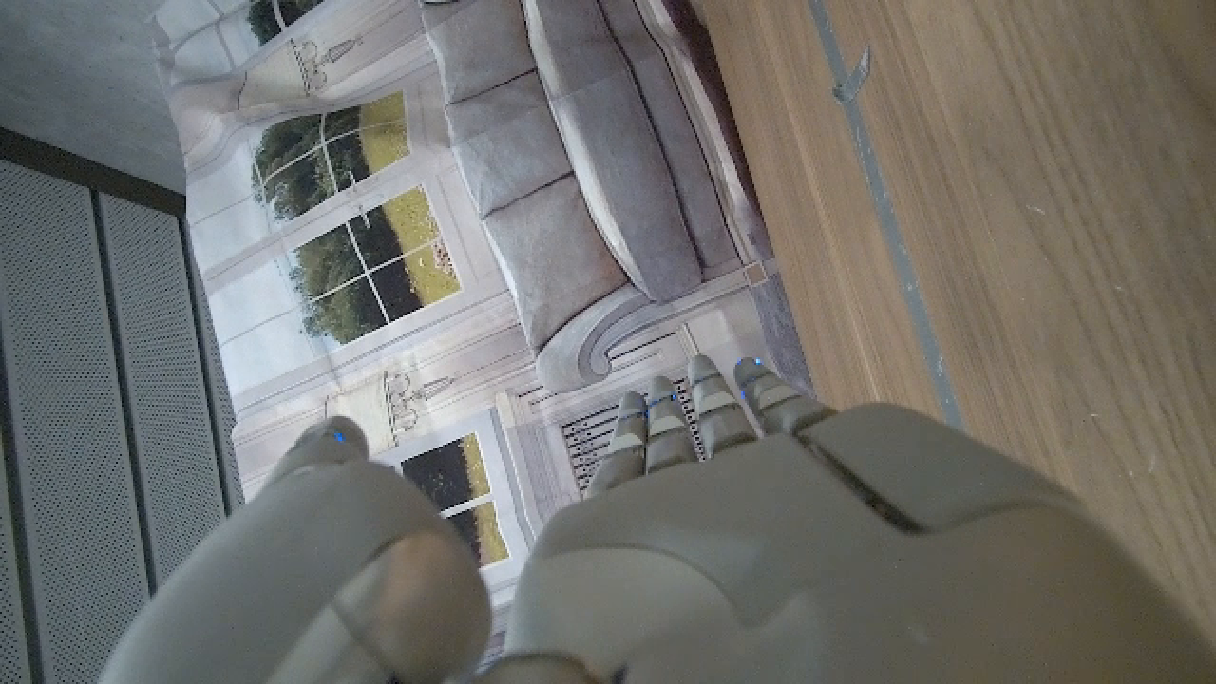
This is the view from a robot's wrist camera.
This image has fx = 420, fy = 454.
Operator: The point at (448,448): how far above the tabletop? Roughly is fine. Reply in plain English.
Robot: It's 50 centimetres up.
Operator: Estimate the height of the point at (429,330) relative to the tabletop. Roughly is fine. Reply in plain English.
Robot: It's 49 centimetres up.
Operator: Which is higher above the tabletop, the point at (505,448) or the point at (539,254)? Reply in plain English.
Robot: The point at (505,448) is higher.
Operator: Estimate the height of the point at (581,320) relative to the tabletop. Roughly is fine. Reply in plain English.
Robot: Its height is 27 centimetres.
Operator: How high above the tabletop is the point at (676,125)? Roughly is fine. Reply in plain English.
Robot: Its height is 7 centimetres.
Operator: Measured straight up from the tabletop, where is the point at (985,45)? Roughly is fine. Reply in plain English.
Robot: It's 0 centimetres up.
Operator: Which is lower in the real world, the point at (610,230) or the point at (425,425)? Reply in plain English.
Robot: The point at (610,230) is lower.
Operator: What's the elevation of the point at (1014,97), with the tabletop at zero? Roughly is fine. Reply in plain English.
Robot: Its height is 0 centimetres.
